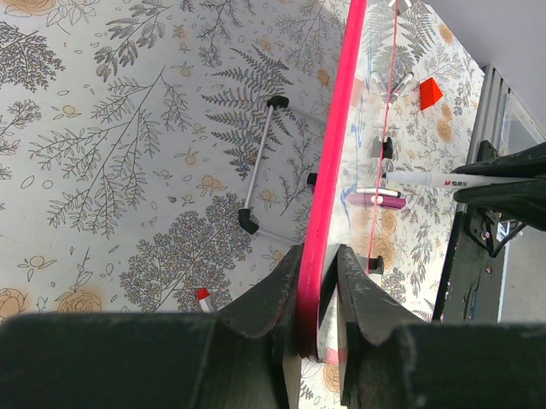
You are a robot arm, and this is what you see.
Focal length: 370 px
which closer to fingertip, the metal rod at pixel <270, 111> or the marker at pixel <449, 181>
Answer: The marker
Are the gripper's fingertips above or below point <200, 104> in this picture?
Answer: Below
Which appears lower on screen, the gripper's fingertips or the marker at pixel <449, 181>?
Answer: The gripper's fingertips
